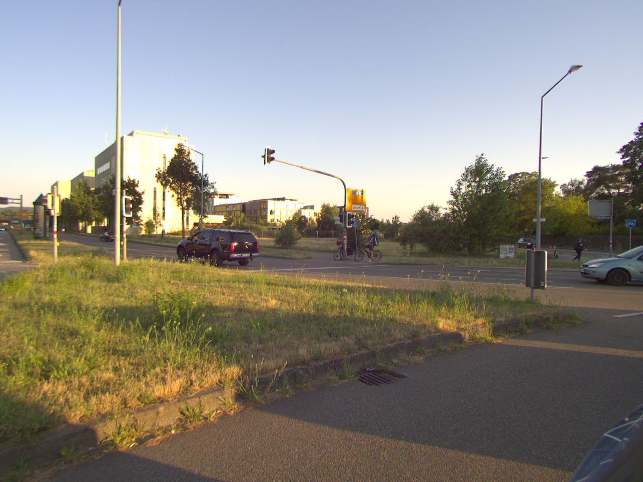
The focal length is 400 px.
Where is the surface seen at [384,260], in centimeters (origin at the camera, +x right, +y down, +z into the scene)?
(376, 113, 2459)

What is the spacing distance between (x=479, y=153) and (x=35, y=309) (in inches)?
1242

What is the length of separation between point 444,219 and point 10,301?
29032 millimetres

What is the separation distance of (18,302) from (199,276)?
4.34m

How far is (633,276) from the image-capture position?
14.4 m

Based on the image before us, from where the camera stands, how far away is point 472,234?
32.1 metres

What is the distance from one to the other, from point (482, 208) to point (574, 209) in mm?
46708

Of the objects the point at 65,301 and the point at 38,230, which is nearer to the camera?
the point at 65,301

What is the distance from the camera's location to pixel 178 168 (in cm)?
4383

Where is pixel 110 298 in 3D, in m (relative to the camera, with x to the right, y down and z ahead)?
(-3.90, 1.03, 7.16)

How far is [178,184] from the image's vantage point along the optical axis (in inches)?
1664

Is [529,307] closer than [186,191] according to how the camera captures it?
Yes

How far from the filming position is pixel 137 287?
28.4 ft

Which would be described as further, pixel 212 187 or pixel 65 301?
pixel 212 187

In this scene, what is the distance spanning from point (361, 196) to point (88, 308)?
21950 mm

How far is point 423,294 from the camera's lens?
353 inches

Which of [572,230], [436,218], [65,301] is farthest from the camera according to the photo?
[572,230]

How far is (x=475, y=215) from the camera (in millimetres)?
32482

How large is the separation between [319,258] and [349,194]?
470 centimetres

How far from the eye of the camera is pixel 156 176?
4281 centimetres

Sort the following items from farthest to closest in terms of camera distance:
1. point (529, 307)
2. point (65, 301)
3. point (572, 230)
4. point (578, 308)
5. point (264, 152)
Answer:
point (572, 230) → point (264, 152) → point (578, 308) → point (529, 307) → point (65, 301)

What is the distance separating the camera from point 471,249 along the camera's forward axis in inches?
1272

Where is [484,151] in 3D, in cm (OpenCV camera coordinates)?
(1252, -663, 3164)
